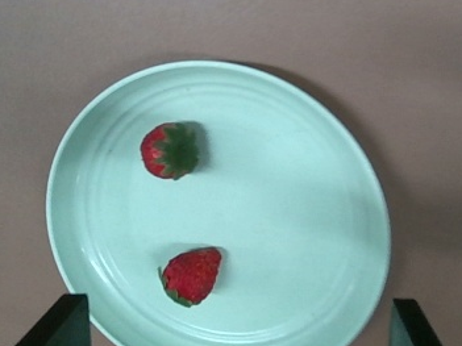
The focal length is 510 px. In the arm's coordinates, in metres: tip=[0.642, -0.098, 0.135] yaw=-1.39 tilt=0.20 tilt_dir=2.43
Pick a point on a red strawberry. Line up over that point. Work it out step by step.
Red strawberry: at (187, 279)
Spot straight below the gripper: (290, 195)
Offset right in the image ≈ -0.056 m
Offset up in the image ≈ -0.046 m
Image right, in the arm's axes = (cos(yaw), sin(yaw)) = (cos(-1.39), sin(-1.39)) = (0.180, -0.984)
Image up, in the arm's axes = (-sin(yaw), cos(yaw)) = (0.984, 0.180)
Move = offset right × image right + offset up × image up = -0.056 × (0.180, -0.984) + (-0.046) × (0.984, 0.180) = (-0.055, 0.047) m
Target = tip + move = (0.642, -0.098) + (-0.055, 0.047) = (0.587, -0.051) m
Distance to move = √((-0.055)² + 0.047²) = 0.072 m
Already lined up (within 0.02 m)? 0.072 ≥ 0.02, so no
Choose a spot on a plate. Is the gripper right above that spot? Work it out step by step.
Plate: at (284, 194)
Spot straight below the gripper: (290, 195)
Offset right in the image ≈ -0.003 m
Offset up in the image ≈ 0.001 m
Image right, in the arm's axes = (cos(yaw), sin(yaw)) = (cos(-1.39), sin(-1.39)) = (0.180, -0.984)
Image up, in the arm's axes = (-sin(yaw), cos(yaw)) = (0.984, 0.180)
Move = offset right × image right + offset up × image up = -0.003 × (0.180, -0.984) + 0.001 × (0.984, 0.180) = (0.000, 0.003) m
Target = tip + move = (0.642, -0.098) + (0.000, 0.003) = (0.642, -0.095) m
Distance to move = √(0.000² + 0.003²) = 0.003 m
Lined up (within 0.02 m)? 0.003 < 0.02, so yes
